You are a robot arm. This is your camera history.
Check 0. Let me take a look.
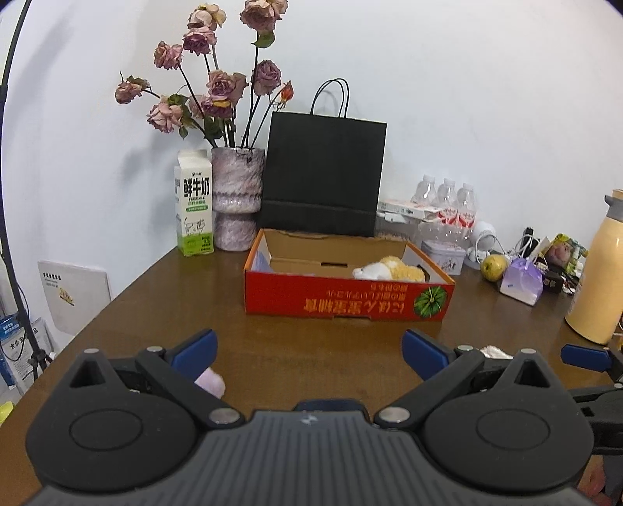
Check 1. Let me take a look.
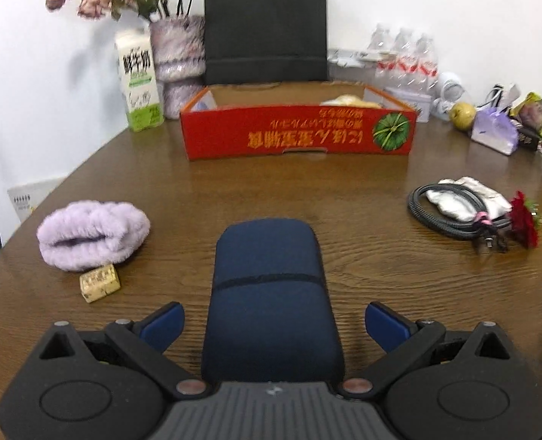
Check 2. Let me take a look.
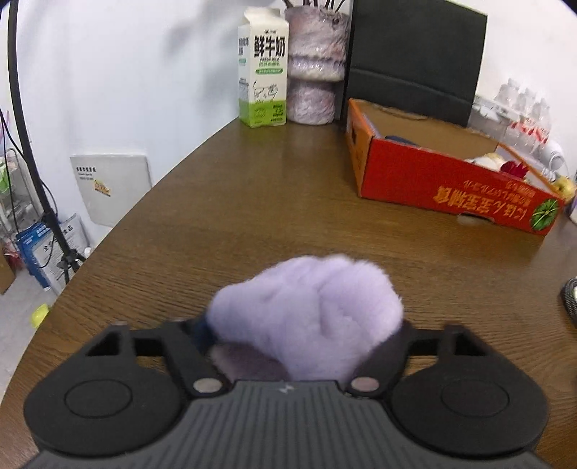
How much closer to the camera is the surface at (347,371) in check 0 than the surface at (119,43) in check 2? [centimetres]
16.8
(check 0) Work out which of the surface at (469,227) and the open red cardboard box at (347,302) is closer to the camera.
open red cardboard box at (347,302)
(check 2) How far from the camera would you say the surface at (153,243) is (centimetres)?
21.2
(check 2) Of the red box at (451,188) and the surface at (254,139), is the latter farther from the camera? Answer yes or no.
Yes
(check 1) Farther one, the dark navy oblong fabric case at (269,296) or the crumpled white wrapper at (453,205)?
crumpled white wrapper
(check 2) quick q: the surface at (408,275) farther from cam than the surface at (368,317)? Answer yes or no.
Yes
